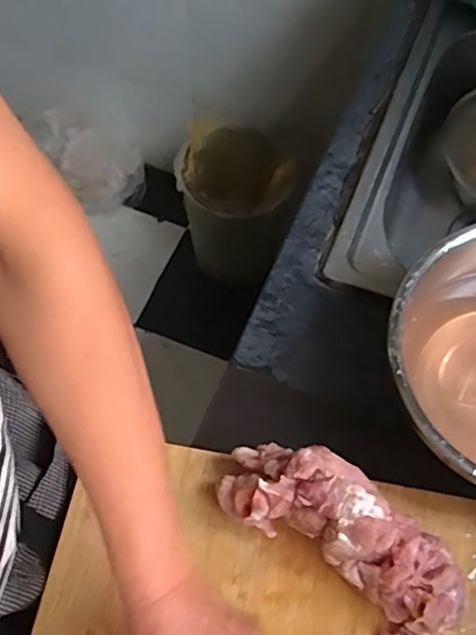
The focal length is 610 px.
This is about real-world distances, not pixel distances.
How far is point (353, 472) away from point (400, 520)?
54 mm

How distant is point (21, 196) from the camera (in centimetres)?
29.1

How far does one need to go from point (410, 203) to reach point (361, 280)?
1.105ft

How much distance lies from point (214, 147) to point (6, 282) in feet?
3.65

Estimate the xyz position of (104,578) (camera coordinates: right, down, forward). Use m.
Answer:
(-0.110, 0.216, 0.476)

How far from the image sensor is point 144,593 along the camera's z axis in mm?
353

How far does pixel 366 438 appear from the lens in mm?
554

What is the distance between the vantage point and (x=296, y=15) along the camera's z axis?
1.22 meters

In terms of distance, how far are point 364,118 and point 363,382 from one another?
0.33m

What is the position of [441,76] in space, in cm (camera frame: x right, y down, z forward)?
(28.5, -32.1, 91.0)

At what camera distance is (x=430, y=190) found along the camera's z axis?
2.972 ft

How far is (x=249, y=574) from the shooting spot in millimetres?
473

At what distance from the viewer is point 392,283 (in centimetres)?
63.9

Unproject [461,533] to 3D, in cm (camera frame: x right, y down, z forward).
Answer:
(19.2, 18.6, 48.9)

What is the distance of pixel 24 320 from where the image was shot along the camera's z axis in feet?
1.07

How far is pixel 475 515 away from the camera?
0.50 metres
